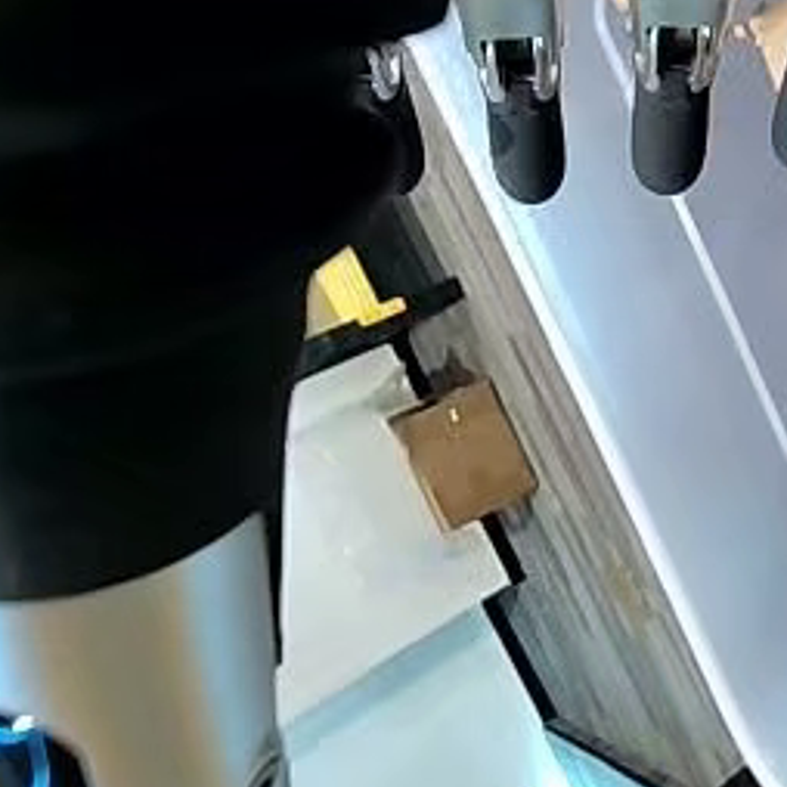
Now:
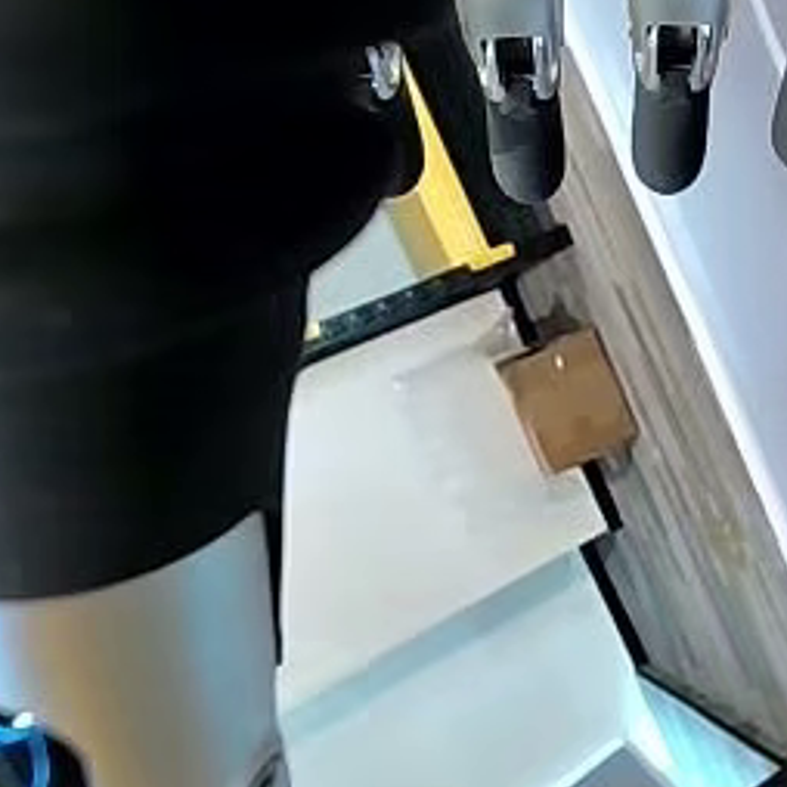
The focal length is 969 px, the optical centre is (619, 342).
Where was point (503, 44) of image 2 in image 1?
on the gripper
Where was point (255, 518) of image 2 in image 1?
on the gripper
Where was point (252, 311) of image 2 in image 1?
on the gripper
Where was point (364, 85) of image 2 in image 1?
on the gripper
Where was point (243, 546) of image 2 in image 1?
on the gripper
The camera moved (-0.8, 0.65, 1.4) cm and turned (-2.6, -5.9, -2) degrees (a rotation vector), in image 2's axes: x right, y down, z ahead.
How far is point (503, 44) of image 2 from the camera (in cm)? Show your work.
Same point in image 1: it moves with the camera, so can't triangulate
Depth by eye: about 15.3 cm
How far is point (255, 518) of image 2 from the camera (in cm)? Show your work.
Same point in image 1: it moves with the camera, so can't triangulate
Depth by eye: about 6.8 cm
